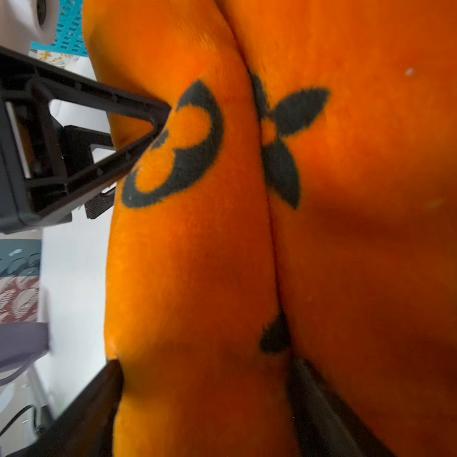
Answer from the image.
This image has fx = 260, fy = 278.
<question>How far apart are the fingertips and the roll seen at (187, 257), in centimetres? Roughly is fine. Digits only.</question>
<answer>4</answer>
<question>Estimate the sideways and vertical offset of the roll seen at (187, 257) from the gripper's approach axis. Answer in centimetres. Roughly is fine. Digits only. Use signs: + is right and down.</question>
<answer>-1, -4</answer>
